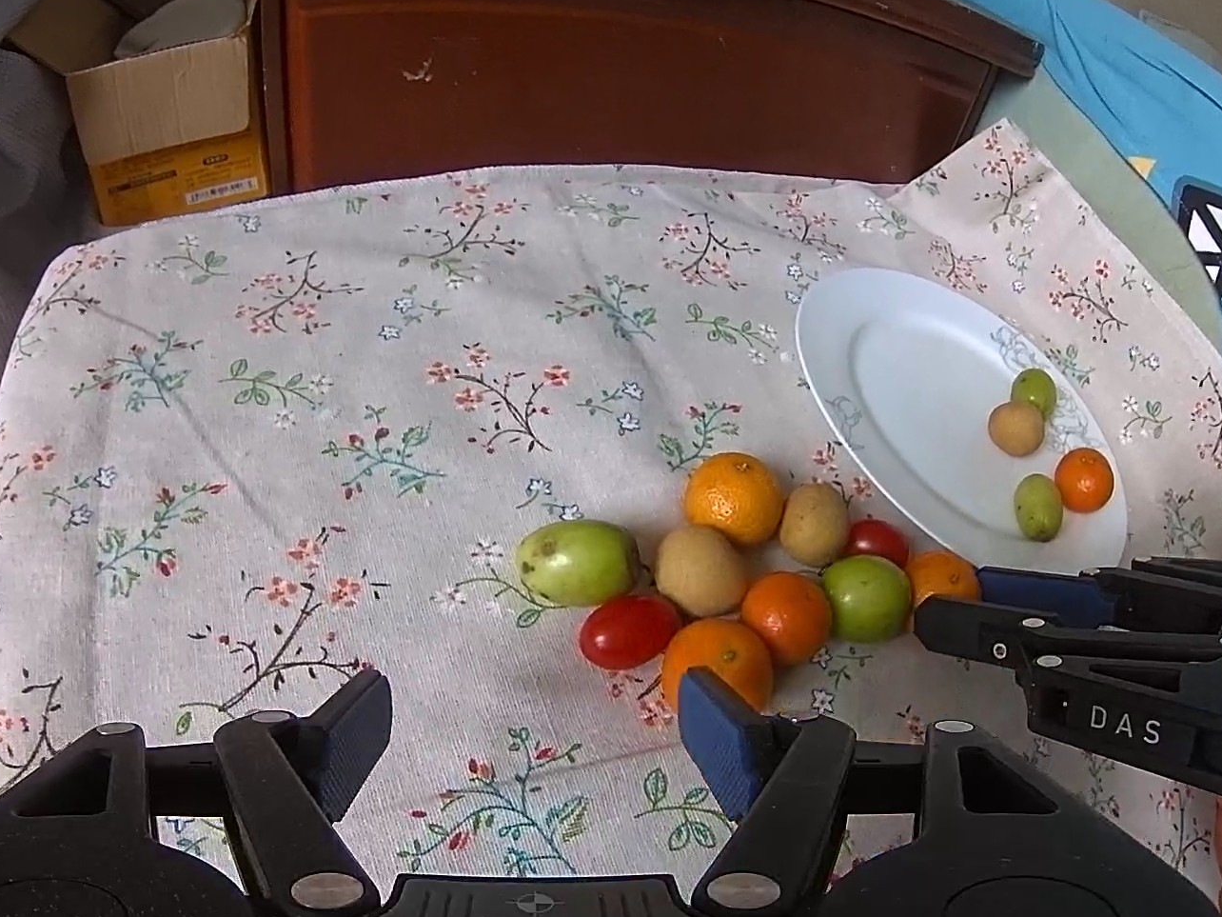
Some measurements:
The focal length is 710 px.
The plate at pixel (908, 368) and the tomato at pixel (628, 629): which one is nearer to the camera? the tomato
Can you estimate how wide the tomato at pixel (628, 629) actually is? approximately 21 mm
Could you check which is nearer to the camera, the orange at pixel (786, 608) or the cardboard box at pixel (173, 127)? the orange
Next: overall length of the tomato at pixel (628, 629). approximately 31 mm
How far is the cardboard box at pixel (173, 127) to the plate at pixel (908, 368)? approximately 466 mm
